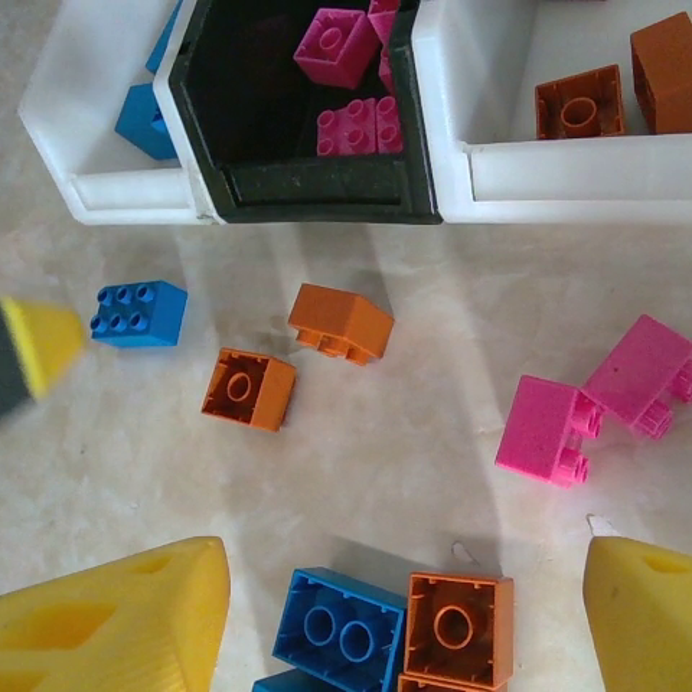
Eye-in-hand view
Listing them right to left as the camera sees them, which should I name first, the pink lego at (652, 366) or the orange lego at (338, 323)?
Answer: The pink lego
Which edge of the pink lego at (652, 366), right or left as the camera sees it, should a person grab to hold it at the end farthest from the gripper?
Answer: Right
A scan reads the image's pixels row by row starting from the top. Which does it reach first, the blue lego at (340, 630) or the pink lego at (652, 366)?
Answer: The pink lego
